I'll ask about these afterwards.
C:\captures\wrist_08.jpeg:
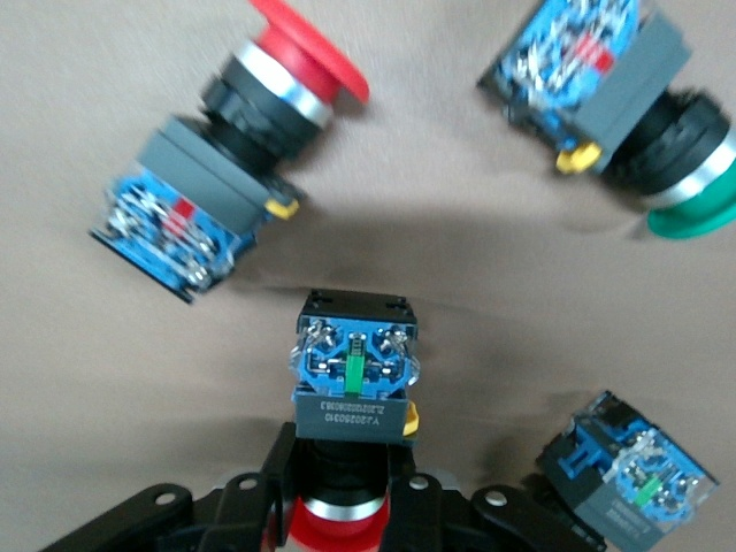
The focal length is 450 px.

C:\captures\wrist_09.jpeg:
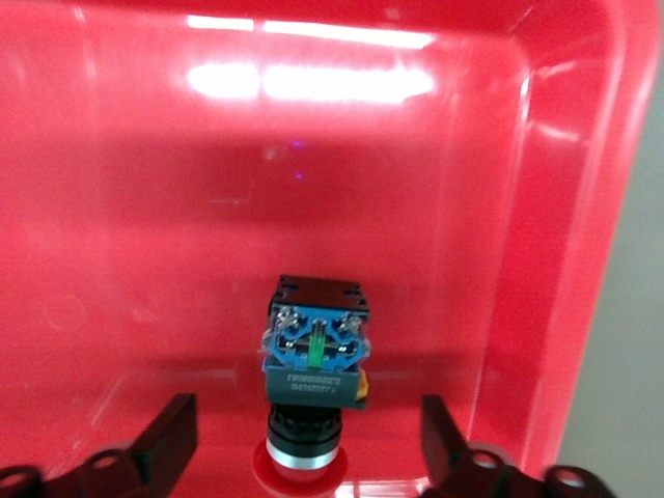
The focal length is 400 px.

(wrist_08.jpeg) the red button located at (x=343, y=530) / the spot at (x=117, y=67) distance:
15.6cm
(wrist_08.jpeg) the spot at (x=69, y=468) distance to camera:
16.3cm
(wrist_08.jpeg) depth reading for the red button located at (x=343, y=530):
13.7cm
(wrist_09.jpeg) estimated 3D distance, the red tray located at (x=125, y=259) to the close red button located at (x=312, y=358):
8.1cm
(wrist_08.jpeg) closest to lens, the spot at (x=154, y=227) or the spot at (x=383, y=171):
the spot at (x=154, y=227)
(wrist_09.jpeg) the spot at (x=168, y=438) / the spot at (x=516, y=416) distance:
13.1cm
